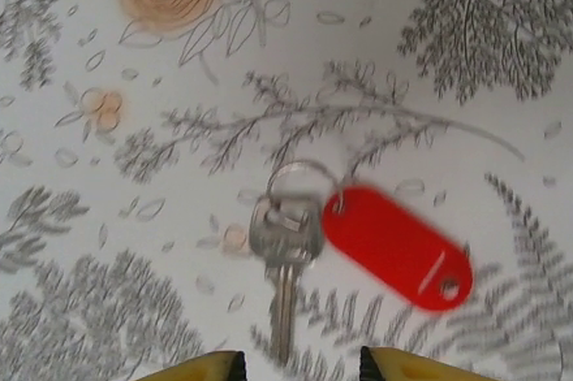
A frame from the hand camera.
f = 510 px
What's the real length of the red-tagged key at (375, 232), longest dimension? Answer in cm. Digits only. 4.9
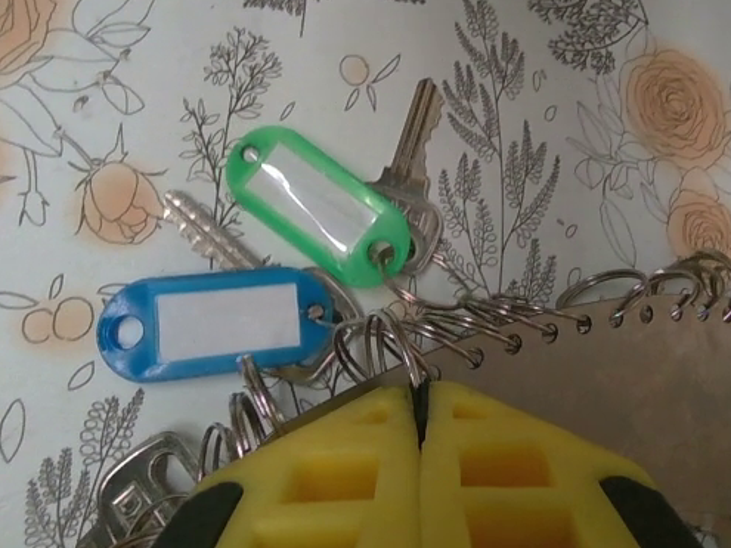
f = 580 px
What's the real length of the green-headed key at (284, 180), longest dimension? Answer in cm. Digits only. 4.8
